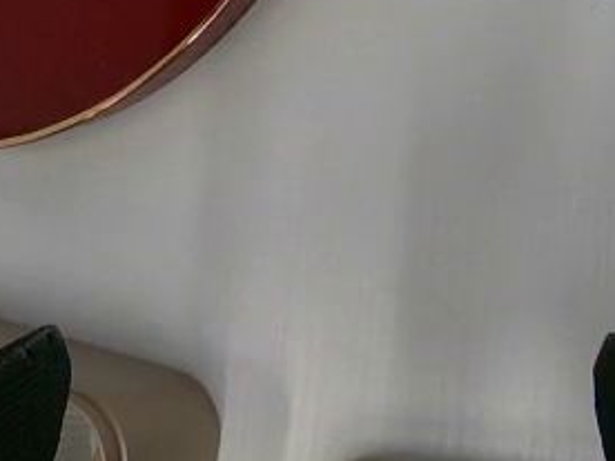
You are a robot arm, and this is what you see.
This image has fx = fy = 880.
Out of the point at 161,152 and the point at 88,381, which one is the farther away?
point at 161,152
How far is it from the point at 259,230 over to the point at 411,355 in inches? Leave out the unit.
2.7
What's the range from the camera to the point at 259,230 in inches? Leave out the unit.
11.9
Report the depth value at the point at 411,355. I need it in inches. Leave out the unit.
10.9
